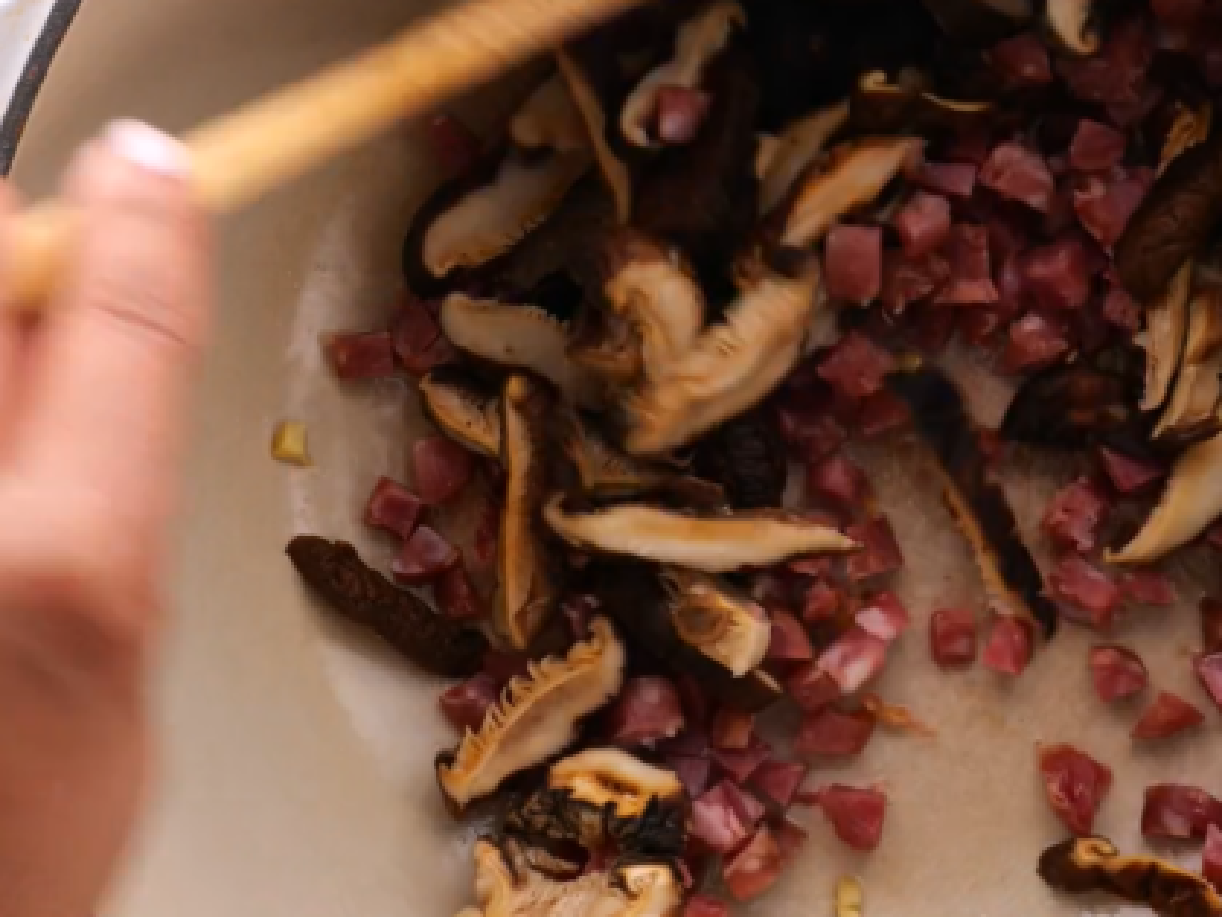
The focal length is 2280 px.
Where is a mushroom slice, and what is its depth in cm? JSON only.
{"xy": [696, 537], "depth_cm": 35.5}
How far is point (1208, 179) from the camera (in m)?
0.359
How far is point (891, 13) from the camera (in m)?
0.370
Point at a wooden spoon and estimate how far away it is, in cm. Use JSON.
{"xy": [382, 85], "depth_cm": 30.6}
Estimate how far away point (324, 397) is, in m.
0.370
